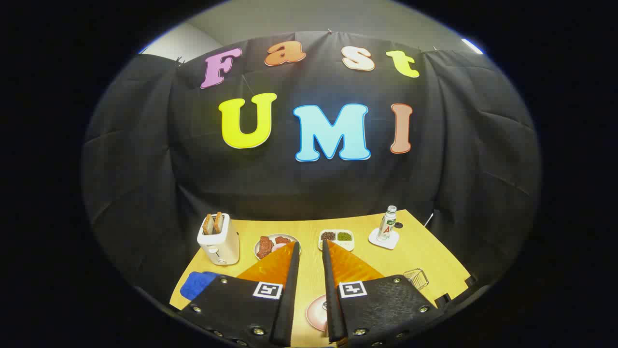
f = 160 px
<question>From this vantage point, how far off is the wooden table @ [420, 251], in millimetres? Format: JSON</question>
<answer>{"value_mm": 502}</answer>
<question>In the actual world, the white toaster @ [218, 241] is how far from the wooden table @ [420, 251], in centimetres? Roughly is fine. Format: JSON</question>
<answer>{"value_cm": 83}</answer>
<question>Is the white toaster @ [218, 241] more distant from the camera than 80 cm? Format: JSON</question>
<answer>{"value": false}</answer>
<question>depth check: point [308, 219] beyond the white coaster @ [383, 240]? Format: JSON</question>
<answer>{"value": true}</answer>
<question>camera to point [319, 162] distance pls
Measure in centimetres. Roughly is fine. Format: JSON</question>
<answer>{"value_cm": 71}</answer>
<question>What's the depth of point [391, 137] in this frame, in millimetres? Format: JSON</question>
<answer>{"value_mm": 693}</answer>
